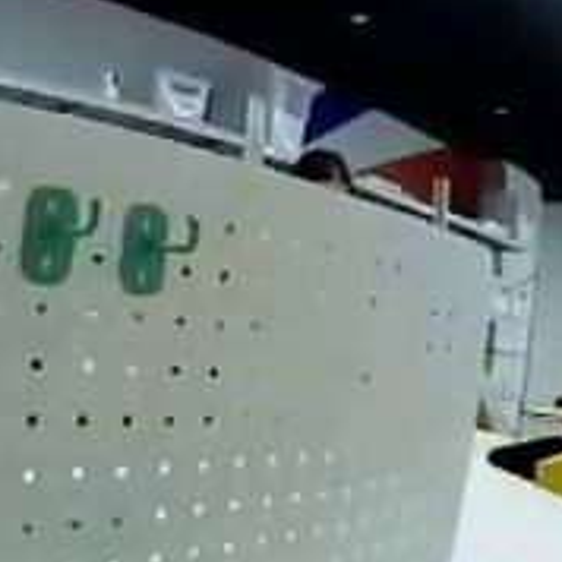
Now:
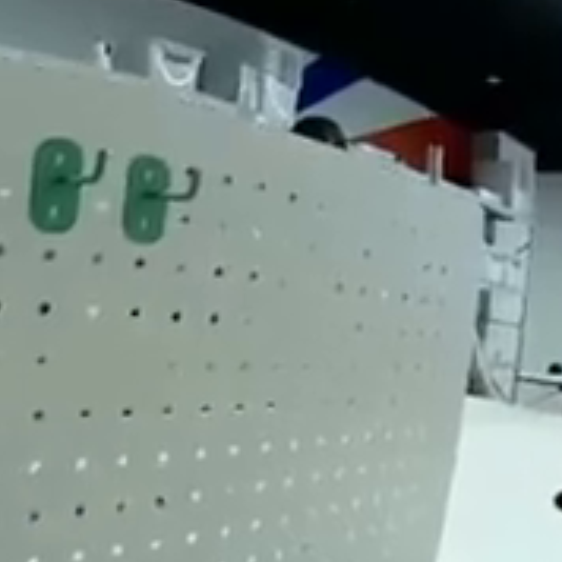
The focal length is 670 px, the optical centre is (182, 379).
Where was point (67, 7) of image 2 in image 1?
[75, 36]
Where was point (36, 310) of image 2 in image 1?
[27, 367]
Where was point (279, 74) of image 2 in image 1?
[287, 105]
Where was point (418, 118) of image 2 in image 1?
[425, 149]
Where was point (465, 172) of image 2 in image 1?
[472, 203]
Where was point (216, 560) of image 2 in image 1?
out of view
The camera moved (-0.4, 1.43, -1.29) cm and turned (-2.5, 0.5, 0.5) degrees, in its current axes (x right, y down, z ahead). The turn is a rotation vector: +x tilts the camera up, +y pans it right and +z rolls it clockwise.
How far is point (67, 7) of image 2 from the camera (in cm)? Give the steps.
Match in image 1: (75, 36)
Lens distortion: too large to triangulate
Estimated depth ≈ 277.7 cm
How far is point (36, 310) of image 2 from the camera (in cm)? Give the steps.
Match in image 1: (27, 367)
Lens distortion: small
With the camera's turn undone = (27, 367) rotated by (2.5, -0.5, -0.5) degrees = (20, 339)
Disparity in y = 339 - 310 = 29 px
Pixels from centre = 339 - 379 = -40 px
Depth = (focal length · move down - pixels from centre · move ahead) / disparity = (670 · 1.43 - (-40) · (-1.29)) / 29 = (958.1 - 51.6) / 29 = 906.5 / 29 = 31.3 cm
